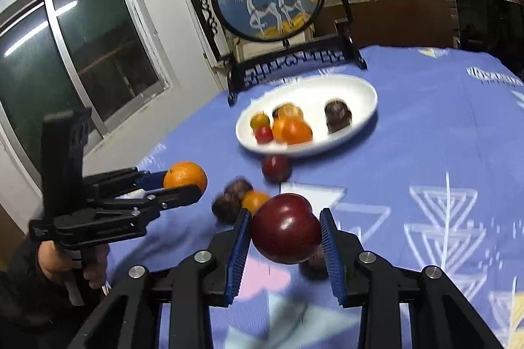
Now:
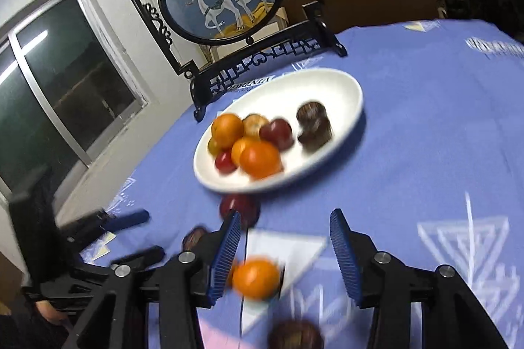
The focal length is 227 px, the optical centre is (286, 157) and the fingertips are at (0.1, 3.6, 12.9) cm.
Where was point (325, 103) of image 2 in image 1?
[348, 101]
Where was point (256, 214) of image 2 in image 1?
[289, 171]
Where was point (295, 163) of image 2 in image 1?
[323, 138]
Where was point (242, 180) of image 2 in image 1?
[279, 147]
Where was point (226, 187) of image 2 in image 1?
[268, 150]
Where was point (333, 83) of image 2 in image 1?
[355, 87]
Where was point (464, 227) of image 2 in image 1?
[443, 192]
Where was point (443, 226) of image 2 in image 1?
[428, 190]
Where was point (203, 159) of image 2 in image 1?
[245, 130]
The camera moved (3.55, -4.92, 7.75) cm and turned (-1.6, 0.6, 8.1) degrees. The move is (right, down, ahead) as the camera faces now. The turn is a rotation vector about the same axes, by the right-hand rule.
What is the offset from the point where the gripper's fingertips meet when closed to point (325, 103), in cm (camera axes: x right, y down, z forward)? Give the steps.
In image 1: (348, 101)
Lens distortion: too large to triangulate
Depth by eye ≈ 32.6 cm
Right of the camera ≈ 5.8 cm
Down from the camera ≈ -8.0 cm
Offset = (right, down, depth) - fingertips = (5.8, -8.0, 32.6) - (0.1, 3.6, 12.9) = (5.7, -11.6, 19.7) cm
Would closing now pinch that exact spot? no
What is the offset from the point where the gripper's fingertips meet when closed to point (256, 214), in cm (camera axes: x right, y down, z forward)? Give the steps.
In image 1: (289, 171)
Lens distortion: small
With the camera's turn undone = (289, 171) rotated by (1.6, -0.6, -8.1) degrees = (288, 164)
Parallax in y = 164 - 214 = -50 px
Pixels from centre = 164 - 157 = 7 px
Depth = (focal length · move down - pixels from centre · move ahead) / parallax = (227 · (-4.92) - 7 · 7.75) / (-50) = (-1116.84 - 54.25) / (-50) = -1171.09 / (-50) = 23.4 cm
Right of the camera ≈ -3.2 cm
Down from the camera ≈ 6.0 cm
Offset = (right, down, depth) - fingertips = (-3.2, 6.0, 23.4) - (0.1, 3.6, 12.9) = (-3.3, 2.4, 10.5) cm
Would closing now pinch that exact spot? no
